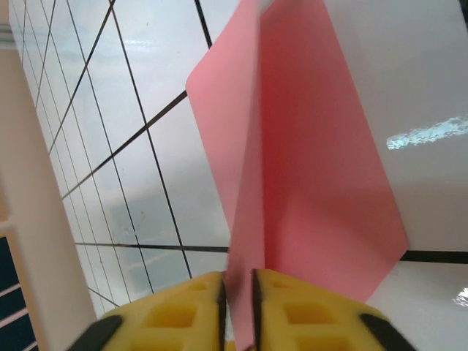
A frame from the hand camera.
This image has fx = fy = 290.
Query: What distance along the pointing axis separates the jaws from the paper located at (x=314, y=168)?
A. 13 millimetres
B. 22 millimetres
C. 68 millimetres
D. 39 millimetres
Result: D.
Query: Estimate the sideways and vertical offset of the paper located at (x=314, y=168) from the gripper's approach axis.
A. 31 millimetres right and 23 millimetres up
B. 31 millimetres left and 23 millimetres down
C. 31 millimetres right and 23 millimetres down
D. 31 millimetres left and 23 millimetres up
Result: A.
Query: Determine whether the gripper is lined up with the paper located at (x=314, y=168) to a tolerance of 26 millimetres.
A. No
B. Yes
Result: A.
